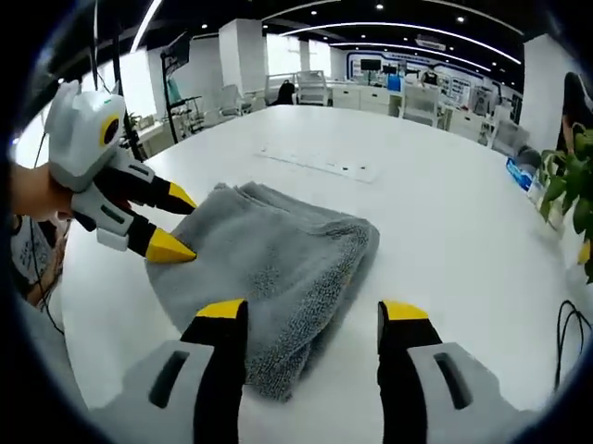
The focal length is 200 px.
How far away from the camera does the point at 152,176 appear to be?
165mm

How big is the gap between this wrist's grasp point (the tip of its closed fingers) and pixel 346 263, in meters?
0.029

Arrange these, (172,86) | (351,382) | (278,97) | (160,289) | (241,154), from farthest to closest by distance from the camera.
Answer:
(278,97)
(172,86)
(241,154)
(160,289)
(351,382)

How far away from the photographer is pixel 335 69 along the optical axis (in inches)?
213.36

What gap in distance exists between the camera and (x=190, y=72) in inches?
116.00

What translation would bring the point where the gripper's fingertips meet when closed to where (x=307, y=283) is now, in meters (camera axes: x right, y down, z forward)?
(-0.011, -0.009, 0.002)

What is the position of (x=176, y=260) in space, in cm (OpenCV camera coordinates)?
(-12.1, 4.1, 15.0)

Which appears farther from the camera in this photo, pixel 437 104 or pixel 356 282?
pixel 437 104

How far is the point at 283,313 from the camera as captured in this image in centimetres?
11.6

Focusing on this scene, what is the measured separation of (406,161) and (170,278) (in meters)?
0.438

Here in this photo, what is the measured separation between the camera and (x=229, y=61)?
116.15 inches

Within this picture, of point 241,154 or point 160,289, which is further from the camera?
point 241,154

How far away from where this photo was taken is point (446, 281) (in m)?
0.159

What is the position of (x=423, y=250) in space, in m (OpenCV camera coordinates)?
(0.133, 0.039, 0.194)

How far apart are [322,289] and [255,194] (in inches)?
5.83

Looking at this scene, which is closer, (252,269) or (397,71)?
(252,269)

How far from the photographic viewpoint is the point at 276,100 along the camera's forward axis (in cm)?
241.5

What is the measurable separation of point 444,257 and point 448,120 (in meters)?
2.455

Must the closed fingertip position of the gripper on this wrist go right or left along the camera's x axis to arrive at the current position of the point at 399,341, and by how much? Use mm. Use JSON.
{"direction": "right", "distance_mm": 28}

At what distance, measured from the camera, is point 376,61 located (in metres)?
3.899

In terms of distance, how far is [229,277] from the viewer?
14.5cm

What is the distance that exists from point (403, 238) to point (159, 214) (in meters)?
0.379

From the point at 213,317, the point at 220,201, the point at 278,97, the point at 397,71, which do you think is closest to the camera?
the point at 213,317

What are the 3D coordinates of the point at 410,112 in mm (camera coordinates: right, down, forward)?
(1245, -1254, 1883)

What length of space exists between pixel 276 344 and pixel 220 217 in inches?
5.61

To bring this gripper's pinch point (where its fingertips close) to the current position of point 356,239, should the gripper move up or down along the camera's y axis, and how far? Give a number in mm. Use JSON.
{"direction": "up", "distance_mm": 37}

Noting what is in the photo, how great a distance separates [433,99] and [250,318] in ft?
8.586
